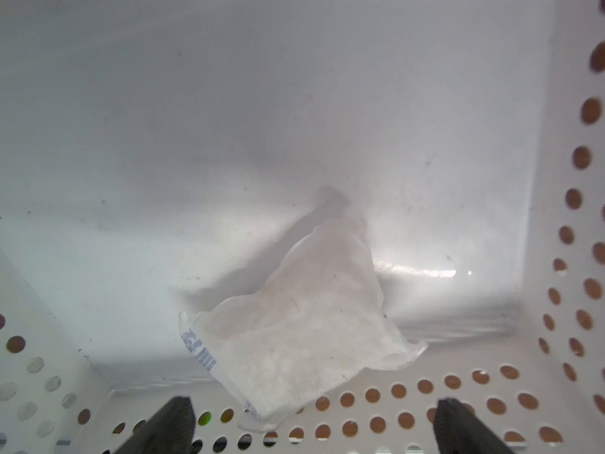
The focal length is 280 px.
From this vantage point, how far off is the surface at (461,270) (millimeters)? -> 143 mm from the camera.
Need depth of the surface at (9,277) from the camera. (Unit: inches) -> It's 6.0 in away.
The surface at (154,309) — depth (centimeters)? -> Estimated at 16.1 cm.
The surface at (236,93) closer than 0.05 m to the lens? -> No.
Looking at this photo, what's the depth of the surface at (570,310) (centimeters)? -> Depth: 11.3 cm.
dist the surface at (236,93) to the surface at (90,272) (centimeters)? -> The distance is about 12.0 cm.
